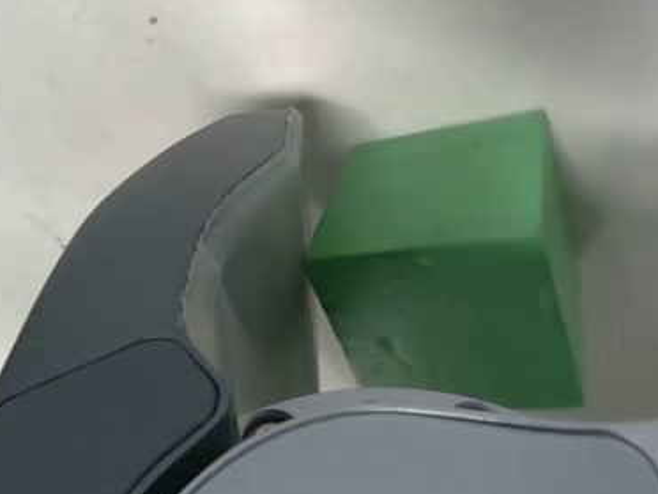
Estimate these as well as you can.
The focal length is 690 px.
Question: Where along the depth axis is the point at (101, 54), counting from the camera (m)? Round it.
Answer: about 0.15 meters

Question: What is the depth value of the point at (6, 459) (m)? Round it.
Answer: about 0.07 meters

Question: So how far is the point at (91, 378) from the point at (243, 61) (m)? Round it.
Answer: about 0.09 meters

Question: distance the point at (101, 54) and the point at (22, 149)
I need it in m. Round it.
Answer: about 0.04 meters

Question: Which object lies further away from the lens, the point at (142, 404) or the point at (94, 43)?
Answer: the point at (94, 43)

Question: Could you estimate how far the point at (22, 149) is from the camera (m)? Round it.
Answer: about 0.17 meters

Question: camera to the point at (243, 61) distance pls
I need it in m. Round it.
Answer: about 0.14 meters

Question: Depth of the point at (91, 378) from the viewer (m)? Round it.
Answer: about 0.07 meters

